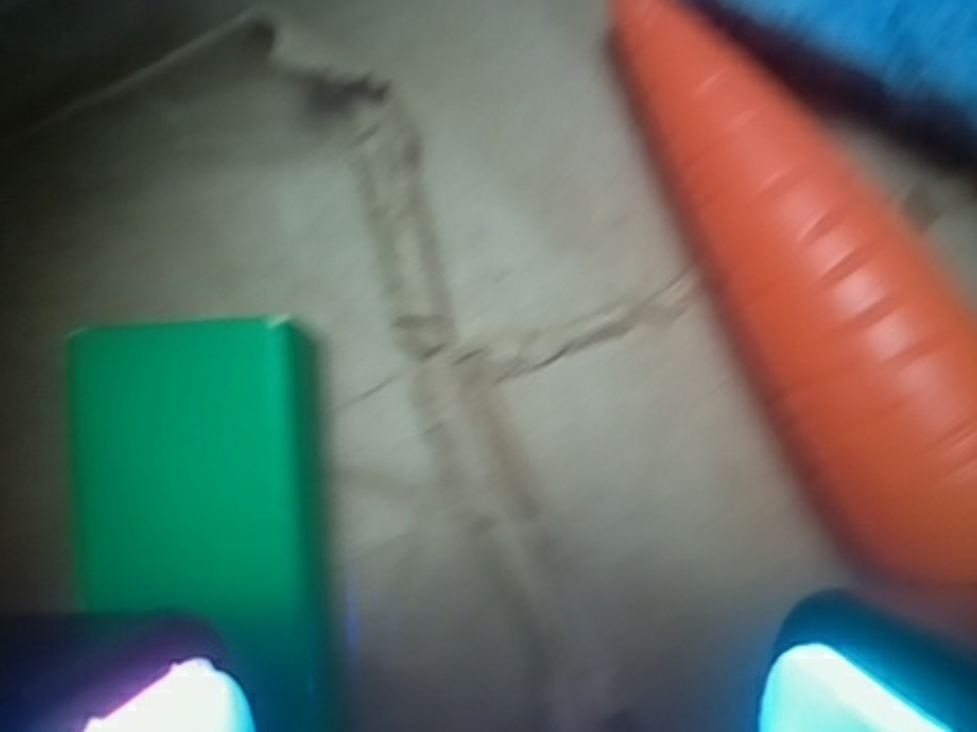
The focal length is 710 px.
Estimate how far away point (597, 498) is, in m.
0.103
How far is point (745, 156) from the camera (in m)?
0.093
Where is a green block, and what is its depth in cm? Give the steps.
Pixel: (196, 431)
Edges: (77, 574), (324, 561)
Span in pixels = √((324 - 77)² + (574 - 561)²) = 247 px
Actual span ≈ 3.1 cm
Distance = focal length × actual span / span in pixels = 710 × 3.1 / 247 = 8.9 cm
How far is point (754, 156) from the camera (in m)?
0.093
